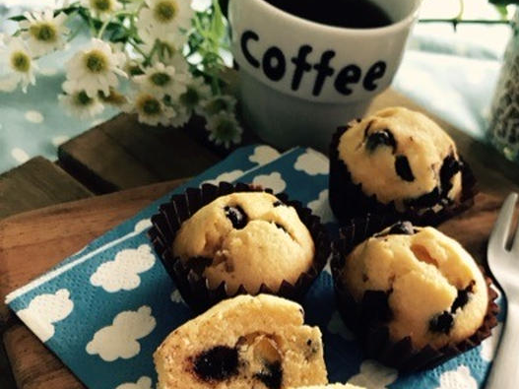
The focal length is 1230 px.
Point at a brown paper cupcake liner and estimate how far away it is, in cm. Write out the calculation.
Pixel: (193, 274)
Edges: (150, 238), (327, 258)
Span in the image = √((327 - 150)² + (258 - 238)²) = 178 px
Real span ≈ 6.2 cm
Distance = focal length · real span / span in the image = 1230 · 6.2 / 178 = 42.8 cm
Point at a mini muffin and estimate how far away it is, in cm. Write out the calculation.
Pixel: (237, 243)
Edges: (149, 235), (328, 249)
Span in the image = √((328 - 149)² + (249 - 235)²) = 180 px
Real span ≈ 6.1 cm
Distance = focal length · real span / span in the image = 1230 · 6.1 / 180 = 41.7 cm
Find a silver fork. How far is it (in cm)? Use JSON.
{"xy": [514, 343], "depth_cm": 43.8}
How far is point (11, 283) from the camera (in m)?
0.427
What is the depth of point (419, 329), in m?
0.413
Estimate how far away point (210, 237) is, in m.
0.420
